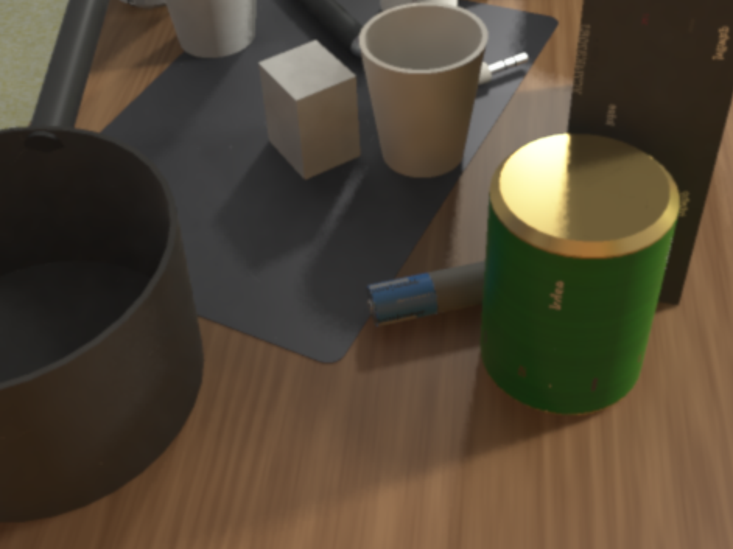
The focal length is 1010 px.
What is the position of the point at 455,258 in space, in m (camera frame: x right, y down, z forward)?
(0.047, -0.008, 0.547)

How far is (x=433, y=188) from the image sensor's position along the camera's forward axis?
1.920 ft

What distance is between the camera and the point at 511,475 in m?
0.45

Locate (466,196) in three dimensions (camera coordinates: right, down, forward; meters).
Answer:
(0.056, -0.044, 0.580)

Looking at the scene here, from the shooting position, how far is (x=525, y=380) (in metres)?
0.46

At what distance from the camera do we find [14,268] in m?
0.55

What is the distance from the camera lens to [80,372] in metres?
0.39

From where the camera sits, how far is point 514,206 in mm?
412

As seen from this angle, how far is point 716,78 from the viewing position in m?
0.42

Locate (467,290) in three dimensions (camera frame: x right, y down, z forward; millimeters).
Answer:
(50, 8, 507)

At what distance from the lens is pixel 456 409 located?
1.570 feet

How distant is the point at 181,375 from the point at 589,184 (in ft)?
0.65

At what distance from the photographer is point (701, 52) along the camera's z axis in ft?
1.36
